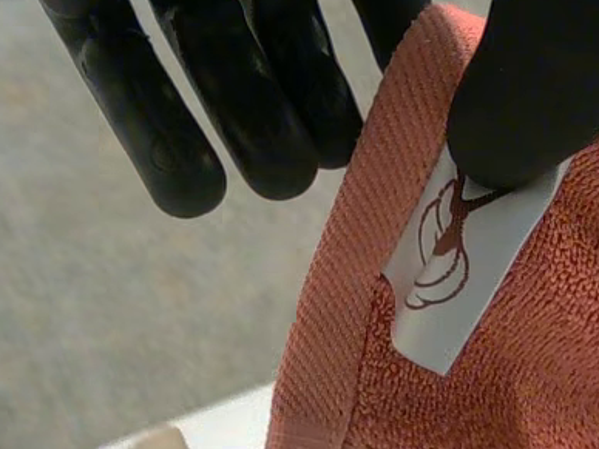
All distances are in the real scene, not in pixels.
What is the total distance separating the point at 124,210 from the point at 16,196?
0.373 feet

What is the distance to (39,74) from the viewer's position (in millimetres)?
671

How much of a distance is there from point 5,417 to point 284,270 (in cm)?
35.5

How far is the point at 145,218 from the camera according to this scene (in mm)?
707

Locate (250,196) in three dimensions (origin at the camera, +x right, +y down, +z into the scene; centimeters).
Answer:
(-5.6, -3.3, 71.9)

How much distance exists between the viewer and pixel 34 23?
0.66 metres

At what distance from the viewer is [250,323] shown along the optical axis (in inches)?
29.13

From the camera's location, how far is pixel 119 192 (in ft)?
2.29

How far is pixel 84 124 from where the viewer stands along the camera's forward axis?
68.4 cm

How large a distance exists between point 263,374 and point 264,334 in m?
0.05

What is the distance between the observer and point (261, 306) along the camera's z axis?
739mm

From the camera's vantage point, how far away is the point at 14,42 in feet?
2.17

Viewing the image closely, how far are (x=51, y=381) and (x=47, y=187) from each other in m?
0.22

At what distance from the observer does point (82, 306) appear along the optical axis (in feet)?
2.33

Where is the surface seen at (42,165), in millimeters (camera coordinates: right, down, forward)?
(-280, -65, 684)

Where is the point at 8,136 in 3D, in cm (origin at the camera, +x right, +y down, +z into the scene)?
(-31.3, -9.6, 67.5)

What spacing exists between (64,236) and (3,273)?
0.07 m

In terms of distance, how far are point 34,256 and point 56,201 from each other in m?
0.07
